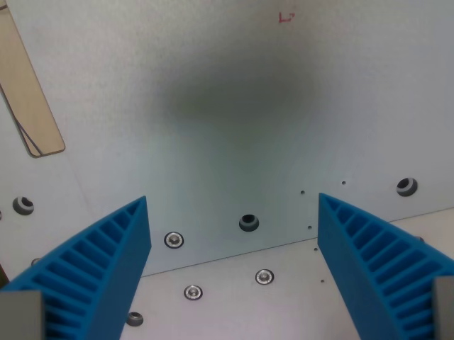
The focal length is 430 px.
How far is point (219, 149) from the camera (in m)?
0.347
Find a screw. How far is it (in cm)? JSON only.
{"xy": [174, 239], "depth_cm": 38.6}
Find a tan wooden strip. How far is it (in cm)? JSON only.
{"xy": [25, 85], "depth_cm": 31.7}
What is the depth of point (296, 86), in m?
0.325
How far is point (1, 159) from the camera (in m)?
0.342
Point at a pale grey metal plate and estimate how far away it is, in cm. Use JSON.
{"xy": [234, 91], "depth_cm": 32.5}
